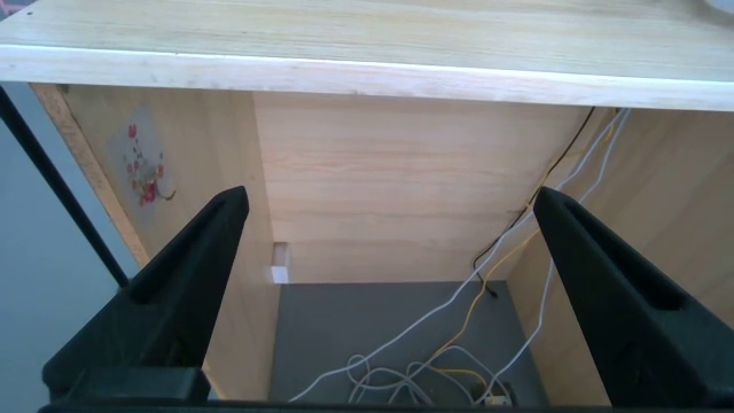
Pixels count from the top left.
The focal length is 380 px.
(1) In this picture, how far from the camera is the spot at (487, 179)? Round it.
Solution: Somewhere near 0.90m.
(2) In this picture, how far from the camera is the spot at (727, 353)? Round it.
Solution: Somewhere near 0.07m.
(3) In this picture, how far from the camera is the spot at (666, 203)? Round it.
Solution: Somewhere near 0.67m.
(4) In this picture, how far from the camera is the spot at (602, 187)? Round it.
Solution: Somewhere near 0.81m.
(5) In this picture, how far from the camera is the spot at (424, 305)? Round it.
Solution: Somewhere near 1.14m.
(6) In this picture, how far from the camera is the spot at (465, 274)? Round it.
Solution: Somewhere near 1.19m.
